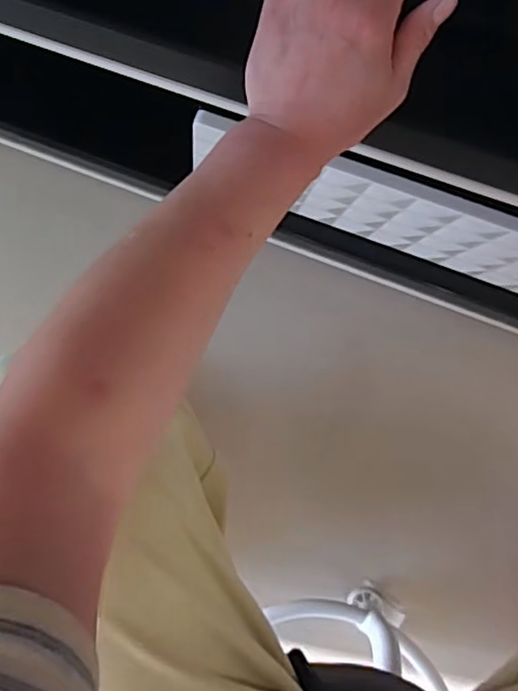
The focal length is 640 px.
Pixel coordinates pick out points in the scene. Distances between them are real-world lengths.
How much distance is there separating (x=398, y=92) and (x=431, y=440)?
621 mm

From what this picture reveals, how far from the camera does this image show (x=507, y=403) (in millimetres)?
851

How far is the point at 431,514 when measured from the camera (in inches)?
35.23

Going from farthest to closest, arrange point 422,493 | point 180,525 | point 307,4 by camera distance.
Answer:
point 422,493 → point 180,525 → point 307,4

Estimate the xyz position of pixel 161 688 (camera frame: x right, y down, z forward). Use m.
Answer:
(-0.052, 0.170, 0.364)

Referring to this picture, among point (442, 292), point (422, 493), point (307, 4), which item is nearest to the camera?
point (307, 4)

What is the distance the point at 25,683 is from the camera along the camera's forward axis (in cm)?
19.8

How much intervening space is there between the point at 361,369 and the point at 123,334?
0.672 metres

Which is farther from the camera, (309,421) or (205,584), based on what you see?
(309,421)

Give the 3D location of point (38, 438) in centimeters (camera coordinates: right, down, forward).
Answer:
(-8.3, 3.4, 24.1)

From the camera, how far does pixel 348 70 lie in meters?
0.328

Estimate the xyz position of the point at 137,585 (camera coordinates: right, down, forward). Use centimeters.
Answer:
(-6.1, 11.4, 33.6)

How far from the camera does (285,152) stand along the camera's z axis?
1.092 feet

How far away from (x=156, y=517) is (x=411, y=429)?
60.7 cm

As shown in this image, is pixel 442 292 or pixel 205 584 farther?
pixel 442 292

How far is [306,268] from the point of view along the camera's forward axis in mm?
887

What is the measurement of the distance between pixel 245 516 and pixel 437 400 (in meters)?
0.294

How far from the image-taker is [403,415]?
903mm

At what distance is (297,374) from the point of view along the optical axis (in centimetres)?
91.7

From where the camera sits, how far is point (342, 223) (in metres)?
0.679

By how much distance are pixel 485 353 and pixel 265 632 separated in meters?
0.525

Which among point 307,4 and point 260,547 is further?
point 260,547

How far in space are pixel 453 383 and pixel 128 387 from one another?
0.677 meters
